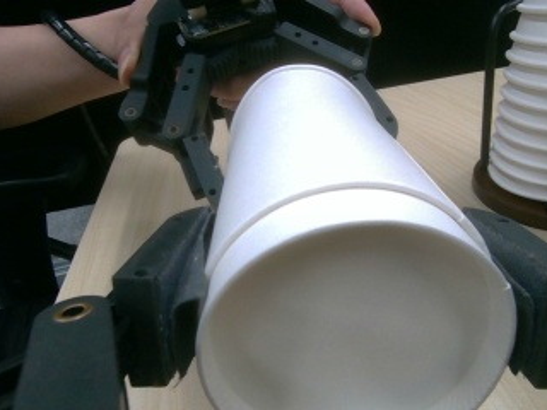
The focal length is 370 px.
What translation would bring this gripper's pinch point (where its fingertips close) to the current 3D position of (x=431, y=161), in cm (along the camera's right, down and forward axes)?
(12.7, -4.6, 21.6)

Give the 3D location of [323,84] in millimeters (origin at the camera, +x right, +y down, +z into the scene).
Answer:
(18, -42, 130)

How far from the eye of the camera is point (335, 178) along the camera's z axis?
0.066 meters

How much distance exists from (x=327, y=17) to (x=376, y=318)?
16.5cm

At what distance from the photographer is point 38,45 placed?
291 mm

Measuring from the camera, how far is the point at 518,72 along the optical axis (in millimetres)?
221

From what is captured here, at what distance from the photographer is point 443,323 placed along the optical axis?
6.9 centimetres

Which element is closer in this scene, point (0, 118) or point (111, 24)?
point (111, 24)

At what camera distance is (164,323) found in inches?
2.66

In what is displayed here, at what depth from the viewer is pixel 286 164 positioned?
3.01 inches

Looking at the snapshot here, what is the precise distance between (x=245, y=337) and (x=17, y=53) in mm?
324

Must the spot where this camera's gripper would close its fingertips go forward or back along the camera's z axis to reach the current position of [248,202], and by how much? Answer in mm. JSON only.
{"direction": "back", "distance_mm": 39}

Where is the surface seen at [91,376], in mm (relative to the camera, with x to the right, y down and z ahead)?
(-24, 23, 50)

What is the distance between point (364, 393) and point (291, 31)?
0.162 meters

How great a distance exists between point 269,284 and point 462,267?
0.034 m

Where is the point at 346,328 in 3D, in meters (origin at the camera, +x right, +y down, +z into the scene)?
(0.014, 0.024, 0.070)

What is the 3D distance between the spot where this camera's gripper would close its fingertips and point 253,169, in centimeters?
3.8

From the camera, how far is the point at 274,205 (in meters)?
0.067

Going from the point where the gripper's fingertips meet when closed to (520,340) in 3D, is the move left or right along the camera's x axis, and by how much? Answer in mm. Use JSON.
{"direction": "right", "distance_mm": 32}

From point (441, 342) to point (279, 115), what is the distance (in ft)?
0.222

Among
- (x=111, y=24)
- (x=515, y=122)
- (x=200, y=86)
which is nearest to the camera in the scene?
(x=200, y=86)

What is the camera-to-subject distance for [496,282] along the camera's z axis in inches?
2.51

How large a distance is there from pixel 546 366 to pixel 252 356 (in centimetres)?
5.6

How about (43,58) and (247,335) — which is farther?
(43,58)

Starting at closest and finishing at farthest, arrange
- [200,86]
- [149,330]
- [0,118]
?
1. [149,330]
2. [200,86]
3. [0,118]

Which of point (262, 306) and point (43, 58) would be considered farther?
point (43, 58)

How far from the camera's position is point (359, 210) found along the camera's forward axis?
0.060 m
